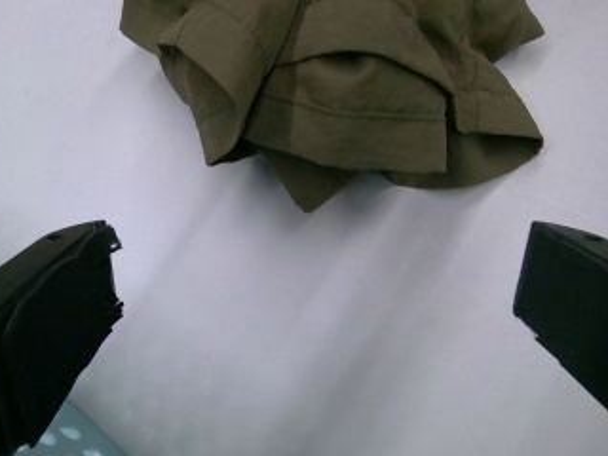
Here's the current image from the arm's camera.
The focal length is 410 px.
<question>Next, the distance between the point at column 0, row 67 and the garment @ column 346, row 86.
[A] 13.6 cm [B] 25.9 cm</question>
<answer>[B] 25.9 cm</answer>
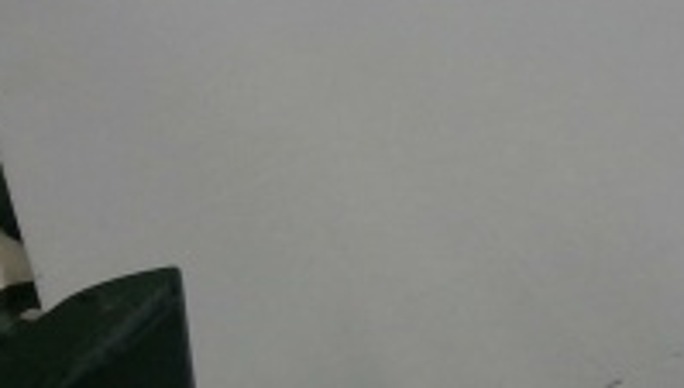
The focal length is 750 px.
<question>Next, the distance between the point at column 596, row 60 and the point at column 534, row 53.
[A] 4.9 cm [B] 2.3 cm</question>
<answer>[B] 2.3 cm</answer>
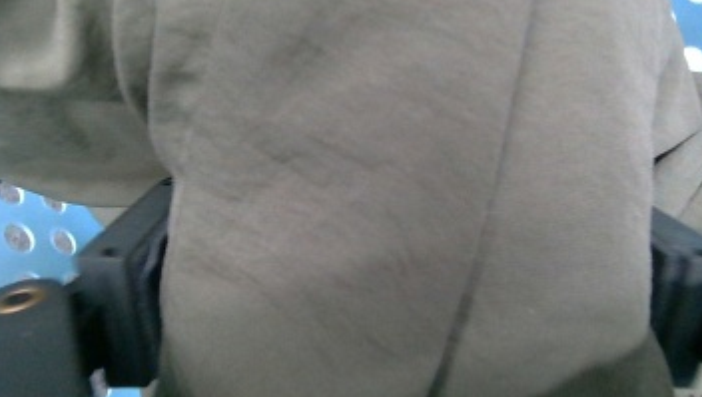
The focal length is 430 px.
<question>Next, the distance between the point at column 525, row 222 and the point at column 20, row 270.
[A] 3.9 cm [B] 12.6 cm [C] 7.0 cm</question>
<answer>[B] 12.6 cm</answer>
